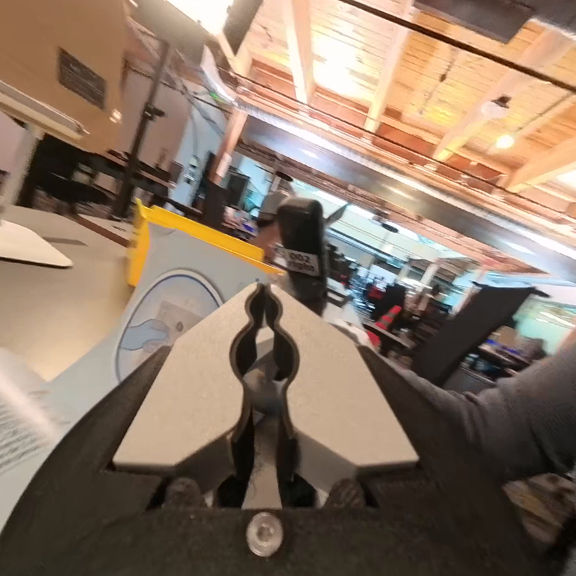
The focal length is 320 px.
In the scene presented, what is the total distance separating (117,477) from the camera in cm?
5.6

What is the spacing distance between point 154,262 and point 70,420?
8.9 cm

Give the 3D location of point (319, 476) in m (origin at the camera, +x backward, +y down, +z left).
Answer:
(-0.067, 0.043, -0.007)

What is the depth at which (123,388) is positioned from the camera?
0.251ft

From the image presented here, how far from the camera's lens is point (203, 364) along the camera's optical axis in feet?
0.28

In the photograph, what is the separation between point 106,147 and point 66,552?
544 mm

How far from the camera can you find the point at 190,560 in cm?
4.2

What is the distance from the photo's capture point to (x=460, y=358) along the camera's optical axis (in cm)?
101.1

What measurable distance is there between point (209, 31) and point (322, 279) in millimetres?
840

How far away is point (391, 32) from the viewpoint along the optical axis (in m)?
3.99

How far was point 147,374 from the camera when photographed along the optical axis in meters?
0.08

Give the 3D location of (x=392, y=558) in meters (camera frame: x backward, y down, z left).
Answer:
(-0.045, 0.041, -0.015)

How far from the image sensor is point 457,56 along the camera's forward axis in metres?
3.90

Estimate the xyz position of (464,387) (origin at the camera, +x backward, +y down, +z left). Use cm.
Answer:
(-302.1, 97.2, -164.8)

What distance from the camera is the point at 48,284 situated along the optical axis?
0.34 meters

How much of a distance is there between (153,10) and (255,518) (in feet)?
3.47
